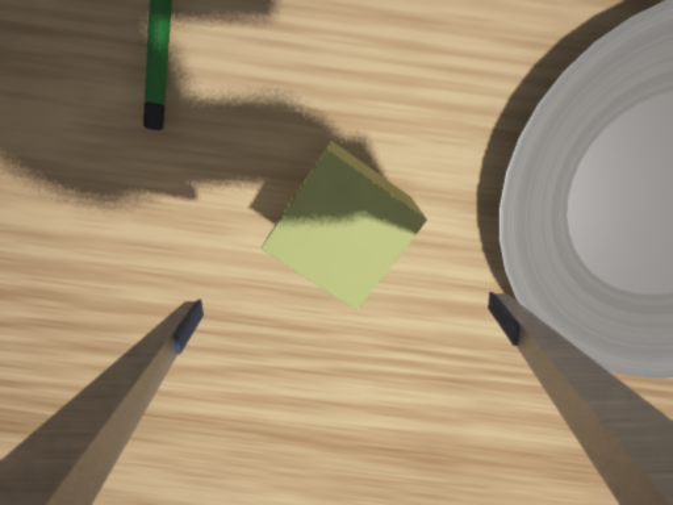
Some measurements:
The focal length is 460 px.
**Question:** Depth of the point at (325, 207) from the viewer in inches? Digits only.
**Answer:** 7.0

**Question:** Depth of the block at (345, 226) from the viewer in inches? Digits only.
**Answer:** 7.1

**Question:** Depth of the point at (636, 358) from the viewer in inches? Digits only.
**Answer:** 8.9

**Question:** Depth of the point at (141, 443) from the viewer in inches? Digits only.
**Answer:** 10.7

